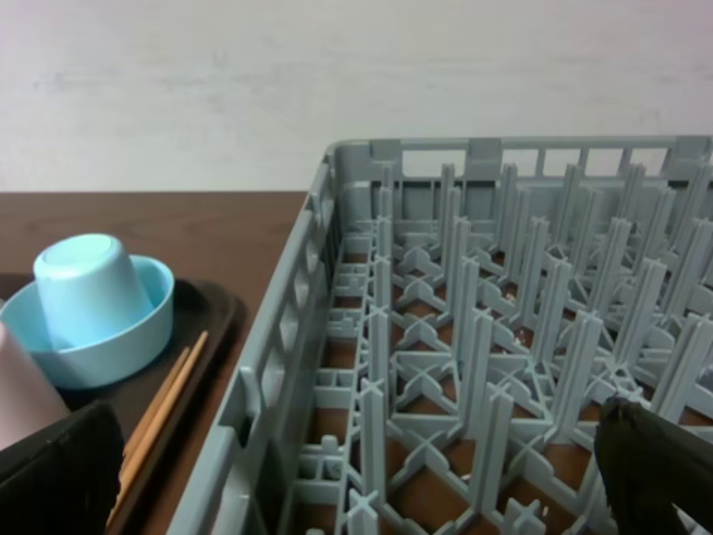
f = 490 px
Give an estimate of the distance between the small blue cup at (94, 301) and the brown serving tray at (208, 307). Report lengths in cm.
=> 10.1
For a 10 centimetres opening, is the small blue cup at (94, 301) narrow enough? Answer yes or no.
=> Yes.
